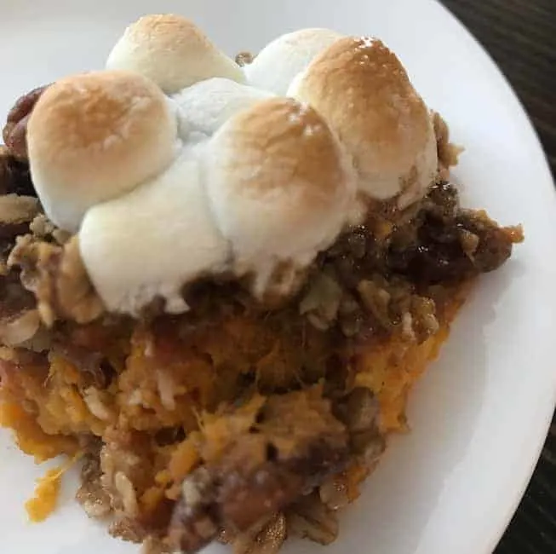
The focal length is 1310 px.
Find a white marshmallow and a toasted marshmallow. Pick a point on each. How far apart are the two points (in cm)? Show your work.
White marshmallow: at (153, 241), depth ≈ 25.0 cm
Toasted marshmallow: at (278, 187), depth ≈ 25.2 cm
Offset in the image plane ≈ 2.6 cm
Depth offset = 25.2 - 25.0 = 0.2 cm
Total distance = √(offset in the image plane² + depth offset²) = √(2.6² + 0.2²) = 2.6 cm
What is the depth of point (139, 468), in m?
0.264
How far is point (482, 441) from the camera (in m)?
0.273
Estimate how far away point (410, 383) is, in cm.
28.4
